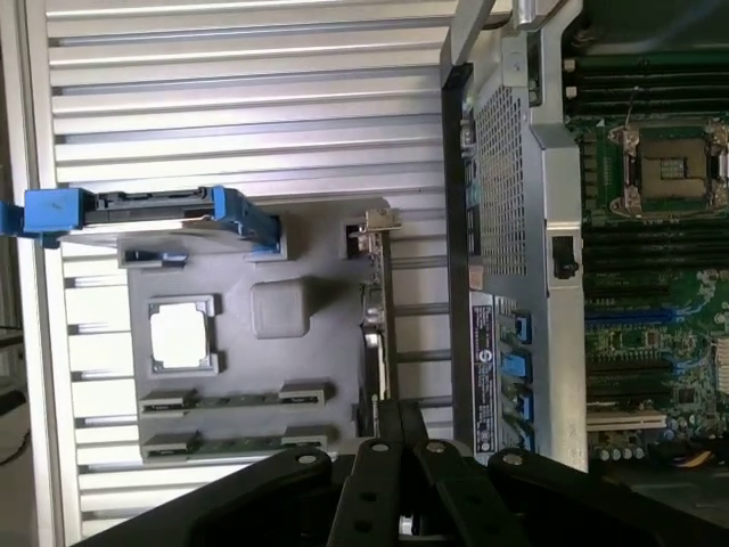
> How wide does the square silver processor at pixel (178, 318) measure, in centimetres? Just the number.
5
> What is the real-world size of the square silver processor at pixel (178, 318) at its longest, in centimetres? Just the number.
6
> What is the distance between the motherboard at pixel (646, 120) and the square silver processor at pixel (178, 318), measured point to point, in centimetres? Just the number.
40
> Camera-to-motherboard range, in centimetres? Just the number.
35
